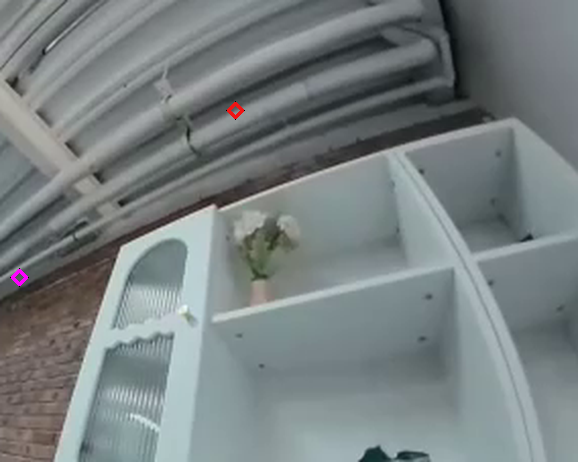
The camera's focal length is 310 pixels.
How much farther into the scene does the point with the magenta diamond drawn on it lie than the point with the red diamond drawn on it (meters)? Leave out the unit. 0.35
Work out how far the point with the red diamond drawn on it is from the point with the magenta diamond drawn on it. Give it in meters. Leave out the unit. 1.89
